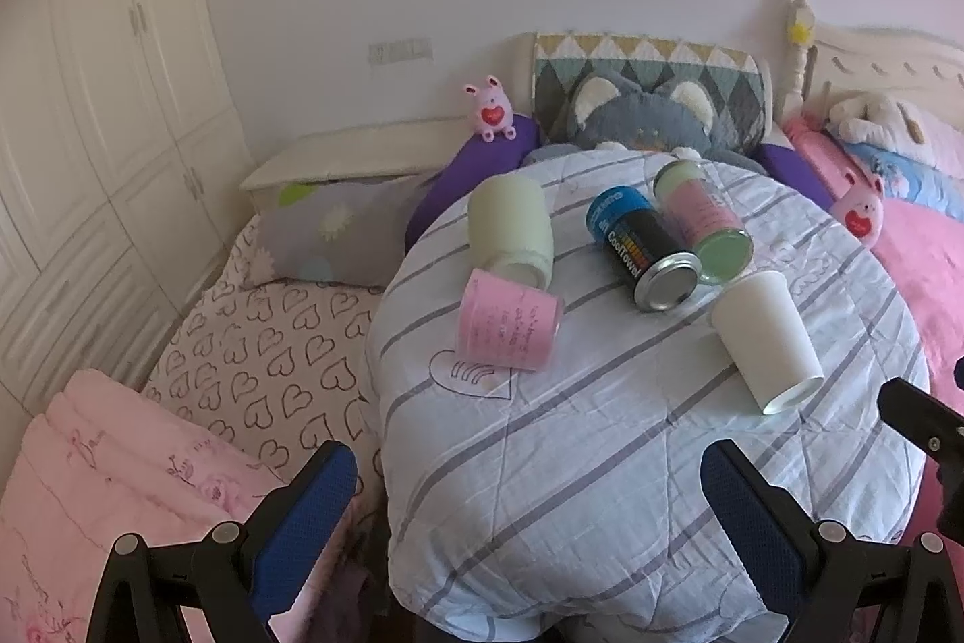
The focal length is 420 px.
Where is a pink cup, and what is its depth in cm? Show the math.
Location: (508, 322)
Opposite edges: (459, 311), (553, 341)
Span in pixels = √((553 − 459)² + (341 − 311)²) = 99 px
Actual span ≈ 6.6 cm
Distance from the camera = focal length × actual span ÷ span in pixels = 420 × 6.6 ÷ 99 = 28.0 cm
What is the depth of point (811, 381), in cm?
24.6
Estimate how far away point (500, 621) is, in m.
0.307
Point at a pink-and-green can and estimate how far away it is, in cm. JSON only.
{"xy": [707, 221], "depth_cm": 33.4}
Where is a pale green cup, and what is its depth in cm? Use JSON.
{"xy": [511, 231], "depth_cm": 33.2}
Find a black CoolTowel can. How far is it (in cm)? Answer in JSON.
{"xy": [646, 252], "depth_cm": 31.3}
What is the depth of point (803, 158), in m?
0.916
